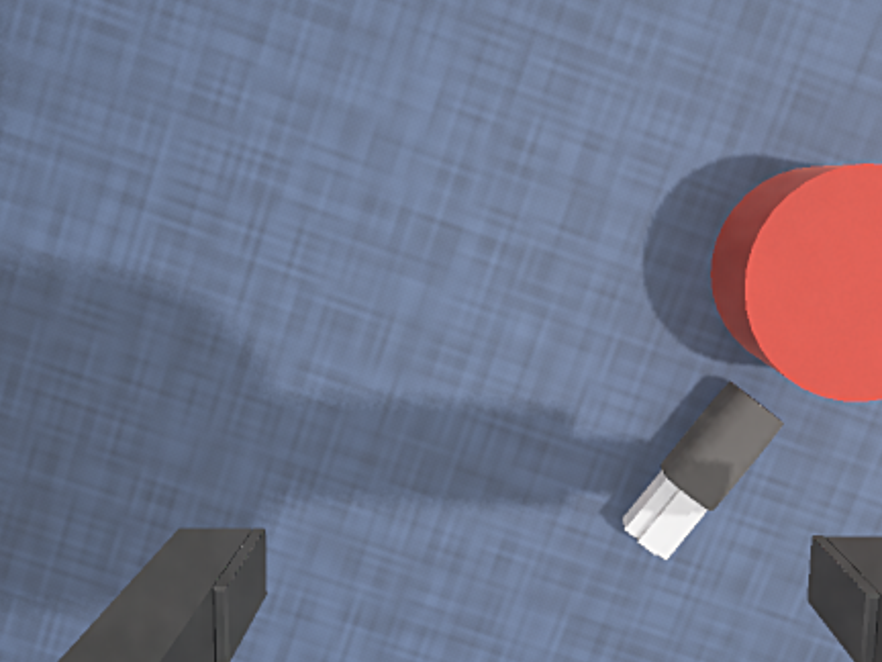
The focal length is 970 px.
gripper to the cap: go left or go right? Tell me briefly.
Right for the cap.
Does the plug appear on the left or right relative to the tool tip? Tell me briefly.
Right for the plug.
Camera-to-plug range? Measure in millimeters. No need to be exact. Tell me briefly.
Looks like 207 mm.
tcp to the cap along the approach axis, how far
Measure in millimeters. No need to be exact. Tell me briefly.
Estimated 22 mm.
